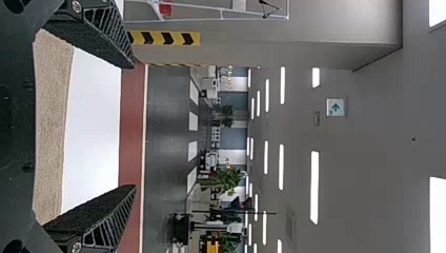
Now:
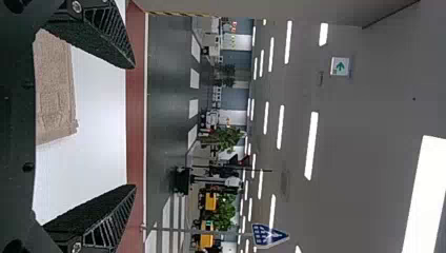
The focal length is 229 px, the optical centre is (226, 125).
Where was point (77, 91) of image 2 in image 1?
[64, 180]
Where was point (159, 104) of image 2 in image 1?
[157, 149]
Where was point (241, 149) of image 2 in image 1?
[242, 189]
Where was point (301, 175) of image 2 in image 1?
[307, 218]
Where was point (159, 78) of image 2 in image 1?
[158, 124]
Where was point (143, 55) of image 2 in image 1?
[142, 102]
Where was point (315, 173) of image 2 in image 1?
[320, 216]
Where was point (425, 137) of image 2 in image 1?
[432, 179]
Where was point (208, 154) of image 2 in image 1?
[209, 197]
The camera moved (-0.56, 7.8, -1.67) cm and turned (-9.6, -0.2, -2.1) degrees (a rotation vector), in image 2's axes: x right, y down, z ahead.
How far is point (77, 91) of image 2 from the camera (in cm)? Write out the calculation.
Same point in image 1: (64, 180)
Lens distortion: small
Corrected for the turn = (64, 180) rotated by (9.6, 0.2, 2.1) degrees = (68, 135)
Disparity in y = 135 − 91 = 44 px
Pixels from centre = 135 − 125 = 10 px
Depth = (focal length × move down − pixels from centre × move ahead) / disparity = (229 × 7.8 − 10 × (-1.67)) / 44 = (1786.2 − (-16.7)) / 44 = 1802.9 / 44 = 41.0 cm
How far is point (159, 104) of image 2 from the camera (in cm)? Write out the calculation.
Same point in image 1: (157, 149)
Lens distortion: small
Corrected for the turn = (157, 149) rotated by (9.6, 0.2, 2.1) degrees = (158, 108)
Disparity in y = 108 − 104 = 4 px, too small to triangulate
Depth by eye ≈ 371.6 cm
